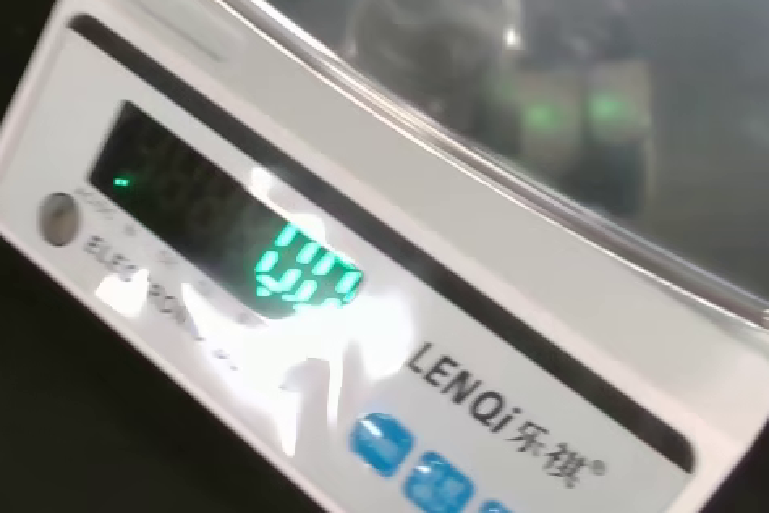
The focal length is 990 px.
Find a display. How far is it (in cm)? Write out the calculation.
Position in the image: (188, 201)
Endpoints: (106, 145), (332, 307)
Apparent size = √((332 − 106)² + (307 − 145)²) = 278 px
True size ≈ 7.2 cm
Distance = focal length × true size ÷ apparent size = 990 × 7.2 ÷ 278 = 25.6 cm
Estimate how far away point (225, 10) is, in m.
0.241
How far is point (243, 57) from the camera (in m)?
0.238
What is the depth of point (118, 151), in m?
0.253
